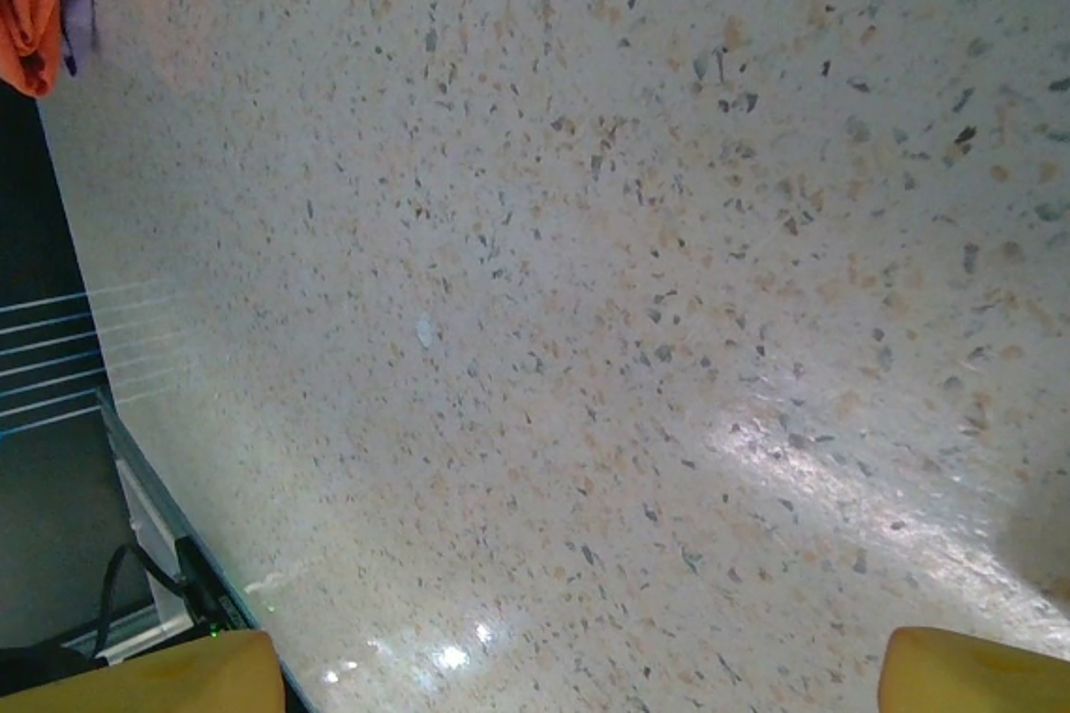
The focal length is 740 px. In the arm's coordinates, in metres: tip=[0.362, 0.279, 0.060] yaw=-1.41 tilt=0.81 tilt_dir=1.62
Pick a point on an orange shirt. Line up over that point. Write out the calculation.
Orange shirt: at (12, 0)
Spot straight below the gripper: (786, 523)
Offset right in the picture ≈ -0.356 m
Offset up in the picture ≈ 0.109 m
Picture right, in the arm's axes = (cos(yaw), sin(yaw)) = (cos(-1.41), sin(-1.41)) = (0.160, -0.987)
Picture up, in the arm's axes = (-sin(yaw), cos(yaw)) = (0.987, 0.160)
Move = offset right × picture right + offset up × picture up = -0.356 × (0.160, -0.987) + 0.109 × (0.987, 0.160) = (0.051, 0.369) m
New position = tip + move = (0.362, 0.279) + (0.051, 0.369) = (0.413, 0.648) m
Distance to move = √(0.051² + 0.369²) = 0.373 m
Lined up before moving (within 0.02 m)? 0.373 ≥ 0.02, so no
